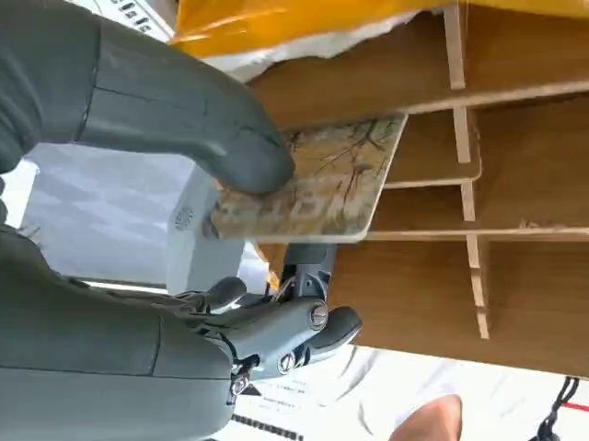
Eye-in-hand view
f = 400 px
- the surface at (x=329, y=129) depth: 13.3 centimeters
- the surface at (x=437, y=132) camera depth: 14.1 centimeters
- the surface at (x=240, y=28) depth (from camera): 13.0 centimeters
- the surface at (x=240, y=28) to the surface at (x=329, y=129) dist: 4.4 centimeters
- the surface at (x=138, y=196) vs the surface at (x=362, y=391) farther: The surface at (x=138, y=196)
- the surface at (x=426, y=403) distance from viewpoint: 71.4 centimeters
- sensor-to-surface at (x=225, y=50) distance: 13.7 centimeters
